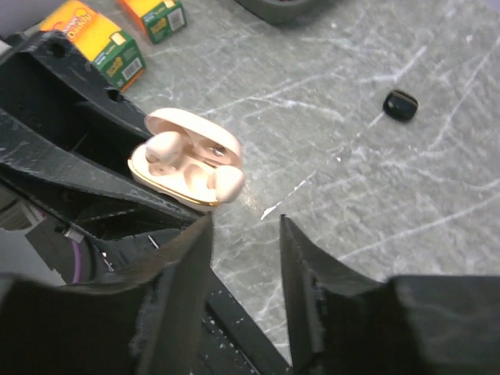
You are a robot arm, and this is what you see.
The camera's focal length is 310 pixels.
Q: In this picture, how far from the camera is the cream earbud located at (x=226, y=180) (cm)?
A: 14.2 cm, roughly.
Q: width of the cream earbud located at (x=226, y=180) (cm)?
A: Somewhere near 1.5 cm.
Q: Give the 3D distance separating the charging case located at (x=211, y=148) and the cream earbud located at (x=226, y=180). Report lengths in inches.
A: 1.0 in or so.
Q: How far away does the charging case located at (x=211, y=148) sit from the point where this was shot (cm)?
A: 15.7 cm from the camera.
